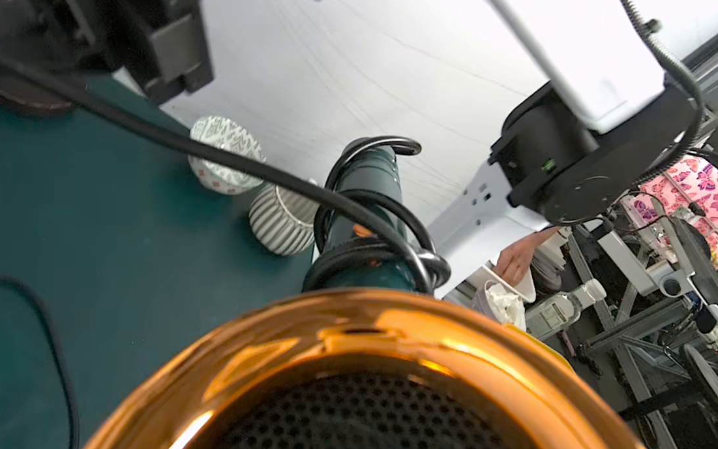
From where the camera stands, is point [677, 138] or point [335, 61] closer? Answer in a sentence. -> Point [677, 138] is closer to the camera.
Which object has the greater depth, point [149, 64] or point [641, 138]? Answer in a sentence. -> That's point [641, 138].
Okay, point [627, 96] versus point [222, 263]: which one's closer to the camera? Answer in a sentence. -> That would be point [627, 96].
